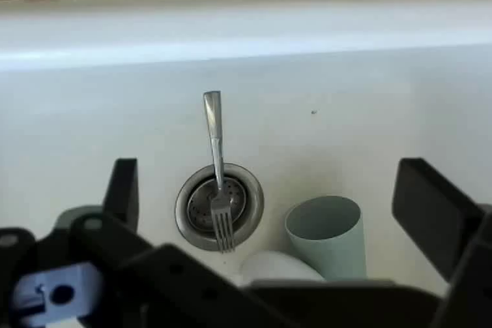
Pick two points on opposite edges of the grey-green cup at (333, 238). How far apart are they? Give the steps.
Actual size ≈ 8.1 cm
Opposite edges: (290, 241), (364, 236)
Size in pixels = √((364 - 290)² + (241 - 236)²) = 74 px
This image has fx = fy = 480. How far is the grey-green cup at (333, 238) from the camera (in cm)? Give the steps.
Depth = focal length · actual size / size in pixels = 480 · 8.1 / 74 = 52.5 cm
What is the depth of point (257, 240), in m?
0.61
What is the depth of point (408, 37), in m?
0.38
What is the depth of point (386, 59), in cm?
57.9
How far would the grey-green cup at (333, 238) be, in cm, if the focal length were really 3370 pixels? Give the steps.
Depth = focal length · actual size / size in pixels = 3370 · 8.1 / 74 = 368.9 cm
